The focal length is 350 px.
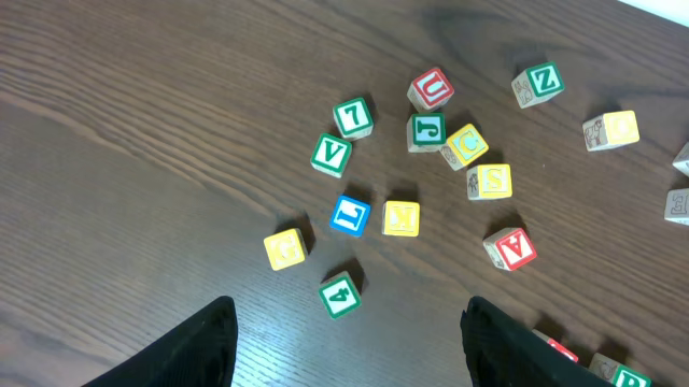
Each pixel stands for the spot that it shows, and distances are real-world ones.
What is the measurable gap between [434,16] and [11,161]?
17.94 inches

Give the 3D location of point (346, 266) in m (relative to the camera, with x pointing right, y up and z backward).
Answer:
(-0.001, -0.070, -0.338)

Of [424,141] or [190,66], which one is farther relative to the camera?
[190,66]

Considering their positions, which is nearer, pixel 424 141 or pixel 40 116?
pixel 424 141

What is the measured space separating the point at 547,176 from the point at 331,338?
10.42 inches

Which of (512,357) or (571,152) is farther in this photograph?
(571,152)

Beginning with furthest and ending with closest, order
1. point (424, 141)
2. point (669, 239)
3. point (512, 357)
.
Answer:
1. point (669, 239)
2. point (424, 141)
3. point (512, 357)

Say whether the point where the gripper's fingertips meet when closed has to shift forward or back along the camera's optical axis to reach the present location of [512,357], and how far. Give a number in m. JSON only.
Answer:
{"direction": "back", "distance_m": 0.027}

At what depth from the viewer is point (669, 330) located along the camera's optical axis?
0.331 m

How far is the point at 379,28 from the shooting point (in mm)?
361

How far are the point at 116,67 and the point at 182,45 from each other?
0.071 m

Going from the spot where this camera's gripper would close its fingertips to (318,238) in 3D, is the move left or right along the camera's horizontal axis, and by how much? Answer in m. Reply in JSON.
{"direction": "left", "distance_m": 0.027}

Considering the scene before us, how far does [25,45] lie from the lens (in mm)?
360

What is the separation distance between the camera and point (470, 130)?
319 millimetres

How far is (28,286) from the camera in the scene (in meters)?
0.337

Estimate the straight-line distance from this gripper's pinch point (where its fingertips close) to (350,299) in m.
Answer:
0.218

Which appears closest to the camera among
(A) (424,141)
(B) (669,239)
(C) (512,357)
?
(C) (512,357)

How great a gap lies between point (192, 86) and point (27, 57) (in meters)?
0.176

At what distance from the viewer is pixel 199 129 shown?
351 mm

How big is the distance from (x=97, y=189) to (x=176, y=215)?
0.085m

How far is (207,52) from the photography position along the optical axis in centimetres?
35.9

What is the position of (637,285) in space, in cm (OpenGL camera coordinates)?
(28.2, -8.9, -33.5)

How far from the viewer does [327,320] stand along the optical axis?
333 mm

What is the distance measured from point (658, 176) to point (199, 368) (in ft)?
1.444

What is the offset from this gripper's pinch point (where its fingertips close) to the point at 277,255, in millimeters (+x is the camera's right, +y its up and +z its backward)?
(-61, -21, -214)

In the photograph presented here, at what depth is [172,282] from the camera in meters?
0.337

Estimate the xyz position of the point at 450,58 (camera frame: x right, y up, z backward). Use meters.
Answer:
(0.106, 0.139, -0.358)
